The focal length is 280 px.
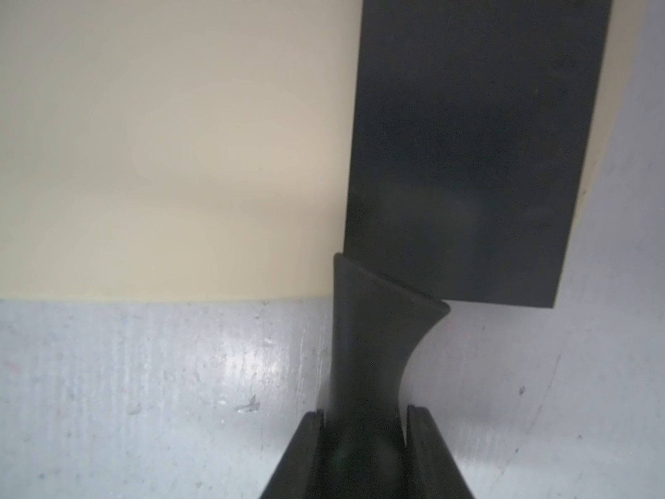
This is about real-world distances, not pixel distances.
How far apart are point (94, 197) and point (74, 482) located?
0.312 feet

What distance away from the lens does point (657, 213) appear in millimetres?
93

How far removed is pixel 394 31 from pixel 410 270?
6.5 cm

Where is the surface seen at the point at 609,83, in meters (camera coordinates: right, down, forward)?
(0.084, -0.047, 0.086)

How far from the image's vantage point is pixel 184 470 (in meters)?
0.099

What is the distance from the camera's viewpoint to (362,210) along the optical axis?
8.5 cm

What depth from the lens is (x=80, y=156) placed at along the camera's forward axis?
0.083 meters

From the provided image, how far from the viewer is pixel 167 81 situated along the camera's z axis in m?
0.082

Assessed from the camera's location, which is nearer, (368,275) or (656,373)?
(368,275)

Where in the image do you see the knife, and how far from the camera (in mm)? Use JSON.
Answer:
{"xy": [475, 151], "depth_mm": 85}

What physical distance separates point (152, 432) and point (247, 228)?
0.076m

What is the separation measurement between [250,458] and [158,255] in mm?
73

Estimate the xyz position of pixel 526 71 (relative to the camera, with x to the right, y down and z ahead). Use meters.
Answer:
(0.057, -0.049, 0.083)

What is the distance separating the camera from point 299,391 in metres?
0.095

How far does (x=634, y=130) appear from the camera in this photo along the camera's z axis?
3.48 inches

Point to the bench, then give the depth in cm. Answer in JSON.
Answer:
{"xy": [97, 388], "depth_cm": 9.4}

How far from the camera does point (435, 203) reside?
86 mm

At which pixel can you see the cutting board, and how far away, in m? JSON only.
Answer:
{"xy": [141, 151], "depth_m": 0.083}
